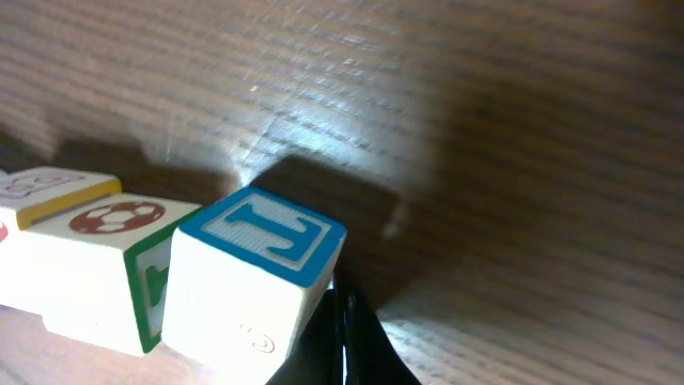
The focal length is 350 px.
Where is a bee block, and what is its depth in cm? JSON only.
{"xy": [254, 251], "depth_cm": 6.9}
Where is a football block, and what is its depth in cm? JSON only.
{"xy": [44, 190], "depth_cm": 9.1}
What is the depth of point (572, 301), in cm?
7.9
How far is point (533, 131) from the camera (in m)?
0.070
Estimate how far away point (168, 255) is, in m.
0.087
